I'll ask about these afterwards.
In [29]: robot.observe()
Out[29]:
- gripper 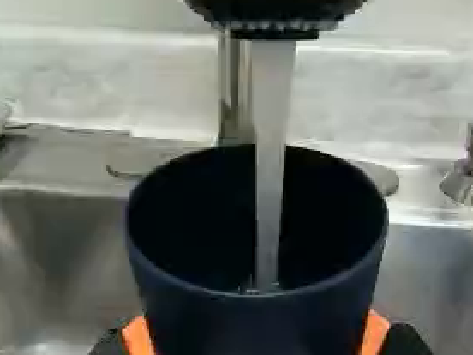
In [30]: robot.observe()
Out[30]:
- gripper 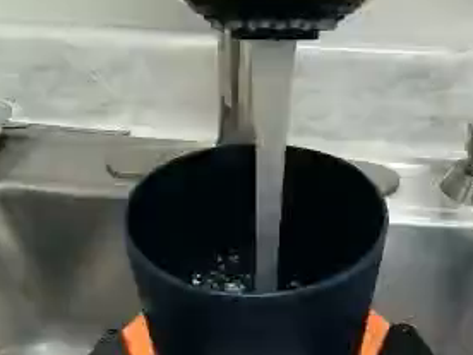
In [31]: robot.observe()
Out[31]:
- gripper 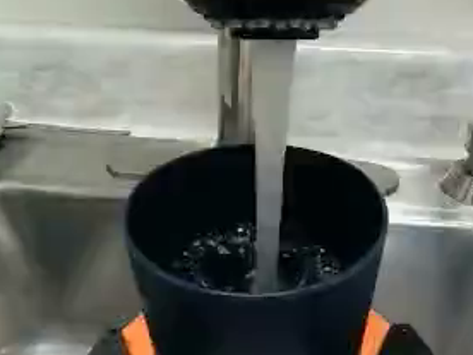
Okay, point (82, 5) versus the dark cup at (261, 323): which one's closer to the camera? dark cup at (261, 323)
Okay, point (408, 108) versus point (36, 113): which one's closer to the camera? point (408, 108)
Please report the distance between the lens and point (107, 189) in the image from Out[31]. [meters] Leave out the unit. 0.357
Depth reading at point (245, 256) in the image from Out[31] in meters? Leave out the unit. 0.140
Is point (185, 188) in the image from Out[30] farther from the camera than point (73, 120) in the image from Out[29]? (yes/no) no
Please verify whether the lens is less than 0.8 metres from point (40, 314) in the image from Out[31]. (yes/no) yes
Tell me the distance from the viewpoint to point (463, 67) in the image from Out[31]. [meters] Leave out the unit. 0.374
